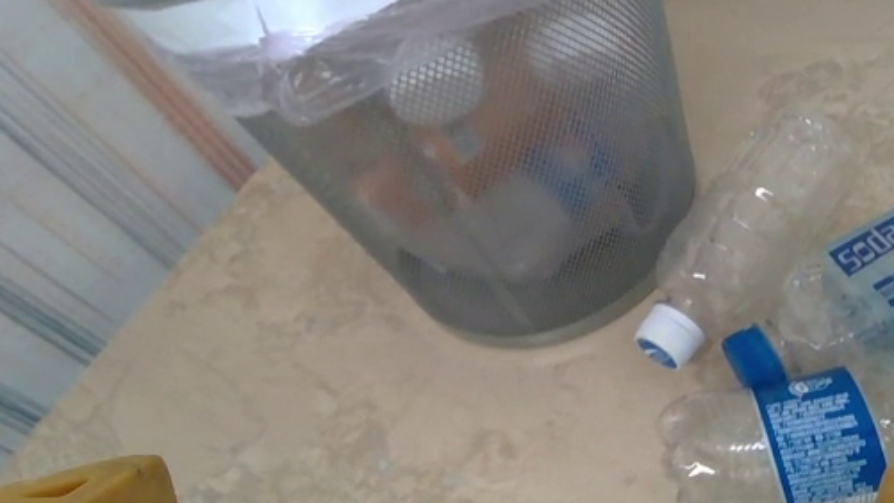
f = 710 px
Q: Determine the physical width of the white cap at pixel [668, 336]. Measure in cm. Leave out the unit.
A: 3.0
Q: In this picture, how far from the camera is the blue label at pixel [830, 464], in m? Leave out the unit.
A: 0.279
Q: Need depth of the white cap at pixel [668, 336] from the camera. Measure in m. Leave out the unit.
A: 0.356
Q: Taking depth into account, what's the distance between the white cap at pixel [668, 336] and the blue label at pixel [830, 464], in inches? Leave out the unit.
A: 3.9
